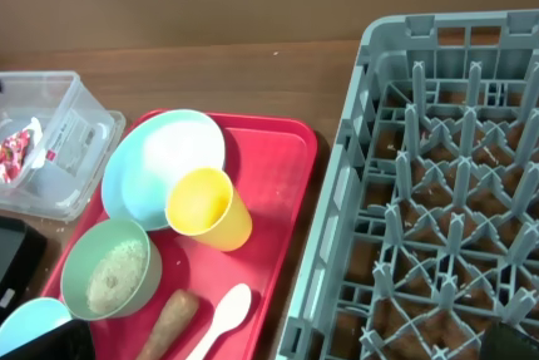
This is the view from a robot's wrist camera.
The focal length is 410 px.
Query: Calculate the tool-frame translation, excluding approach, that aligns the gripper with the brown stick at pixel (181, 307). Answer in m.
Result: left: 0.112 m, down: 0.214 m
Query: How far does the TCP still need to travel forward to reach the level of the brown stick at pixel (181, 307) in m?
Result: 0.263 m
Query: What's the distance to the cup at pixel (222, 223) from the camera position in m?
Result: 0.402 m
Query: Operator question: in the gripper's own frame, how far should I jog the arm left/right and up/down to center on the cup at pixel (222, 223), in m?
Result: left: 0.065 m, down: 0.124 m
